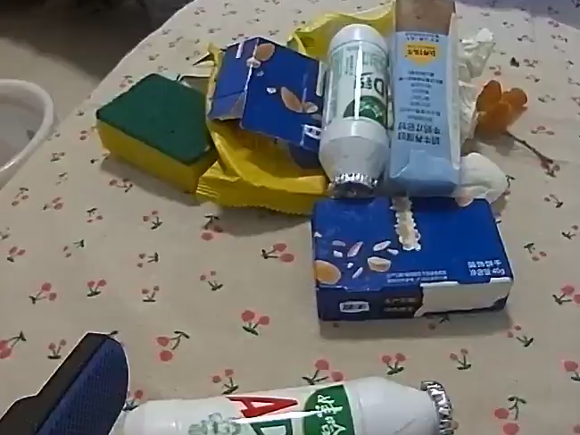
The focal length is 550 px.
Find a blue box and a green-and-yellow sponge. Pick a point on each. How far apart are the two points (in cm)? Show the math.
Blue box: at (384, 255), depth ≈ 25.3 cm
Green-and-yellow sponge: at (156, 126), depth ≈ 31.7 cm
Offset across the image ≈ 15.0 cm
Depth offset = 31.7 - 25.3 = 6.4 cm
Distance = sqrt(offset across the image^2 + depth offset^2) = sqrt(15.0^2 + 6.4^2) = 16.3 cm
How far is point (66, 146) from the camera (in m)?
0.366
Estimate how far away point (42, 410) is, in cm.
7.4
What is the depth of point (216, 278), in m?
0.267
